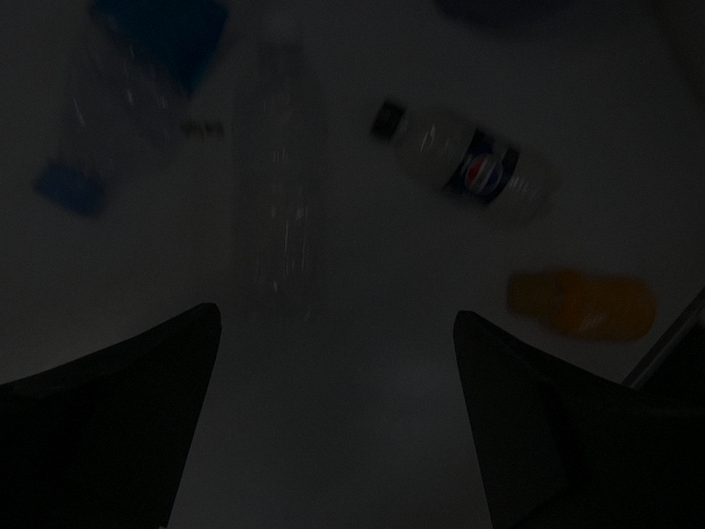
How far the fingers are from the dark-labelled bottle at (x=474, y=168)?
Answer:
0.224 metres
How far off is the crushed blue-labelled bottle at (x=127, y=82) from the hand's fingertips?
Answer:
0.207 metres
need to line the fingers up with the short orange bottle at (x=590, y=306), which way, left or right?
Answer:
right
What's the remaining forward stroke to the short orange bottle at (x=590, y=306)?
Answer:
0.120 metres
